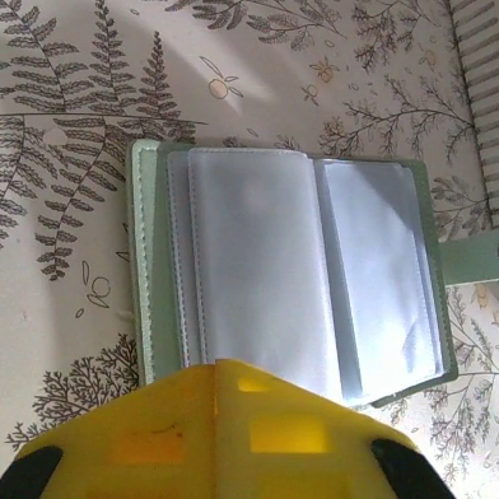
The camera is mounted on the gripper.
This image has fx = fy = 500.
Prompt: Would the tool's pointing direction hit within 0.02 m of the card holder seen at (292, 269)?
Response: No

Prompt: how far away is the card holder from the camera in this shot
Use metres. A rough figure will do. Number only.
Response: 0.17

